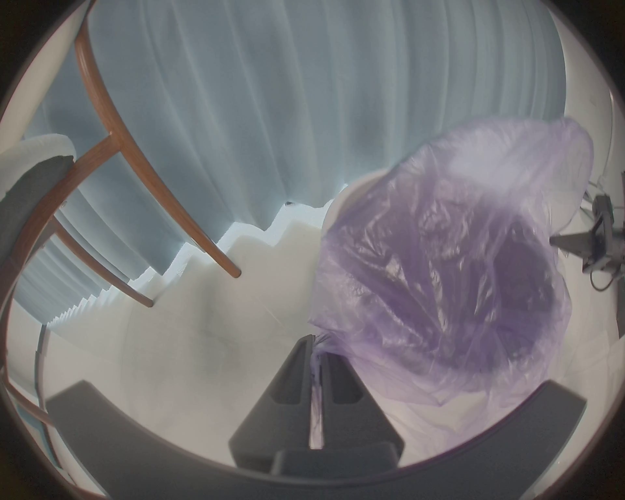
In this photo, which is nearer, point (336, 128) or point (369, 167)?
point (336, 128)

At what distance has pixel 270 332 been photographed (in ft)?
1.06

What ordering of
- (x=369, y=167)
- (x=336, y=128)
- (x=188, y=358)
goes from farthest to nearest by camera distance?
(x=369, y=167)
(x=336, y=128)
(x=188, y=358)

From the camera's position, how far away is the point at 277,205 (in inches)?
19.69

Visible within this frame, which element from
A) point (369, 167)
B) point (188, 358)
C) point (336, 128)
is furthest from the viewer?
point (369, 167)

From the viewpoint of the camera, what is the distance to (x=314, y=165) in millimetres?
383

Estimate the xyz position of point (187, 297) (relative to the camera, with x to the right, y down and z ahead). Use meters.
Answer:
(-0.365, 0.138, 0.416)

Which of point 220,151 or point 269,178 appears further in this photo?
point 269,178

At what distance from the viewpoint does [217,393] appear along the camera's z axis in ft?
0.81

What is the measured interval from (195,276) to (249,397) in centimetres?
38.8

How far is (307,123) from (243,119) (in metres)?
0.14

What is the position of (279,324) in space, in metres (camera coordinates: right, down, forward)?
(-0.067, 0.153, 0.331)

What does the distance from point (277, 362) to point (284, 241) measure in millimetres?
317

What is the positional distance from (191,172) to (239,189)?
15.7 cm

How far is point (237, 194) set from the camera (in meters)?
0.40

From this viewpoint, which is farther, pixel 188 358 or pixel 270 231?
pixel 270 231

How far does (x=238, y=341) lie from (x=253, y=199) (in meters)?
0.34

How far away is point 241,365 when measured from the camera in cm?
28.3

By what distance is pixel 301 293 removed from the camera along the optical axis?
36.9cm

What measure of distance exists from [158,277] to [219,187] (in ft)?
1.42

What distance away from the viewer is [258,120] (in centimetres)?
33.3

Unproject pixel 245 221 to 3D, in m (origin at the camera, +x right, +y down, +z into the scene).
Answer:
(-0.210, -0.091, 0.505)

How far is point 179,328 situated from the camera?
352mm
